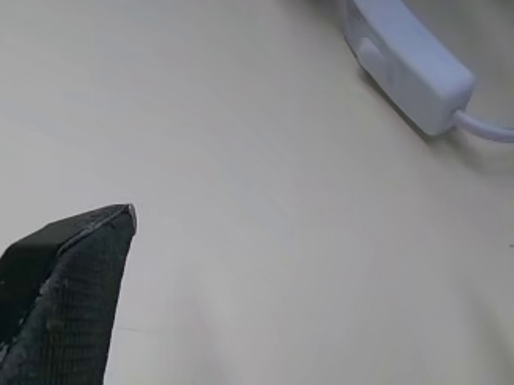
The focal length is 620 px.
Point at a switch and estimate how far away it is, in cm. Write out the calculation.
Position in the image: (407, 71)
Opposite edges: (362, 70), (420, 21)
Span in the image = √((420 − 362)² + (70 − 21)²) = 76 px
Actual span ≈ 2.4 cm
Distance = focal length × actual span ÷ span in the image = 620 × 2.4 ÷ 76 = 19.6 cm
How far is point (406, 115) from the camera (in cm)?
20.5
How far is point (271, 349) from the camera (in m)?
0.171
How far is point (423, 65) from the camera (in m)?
0.192
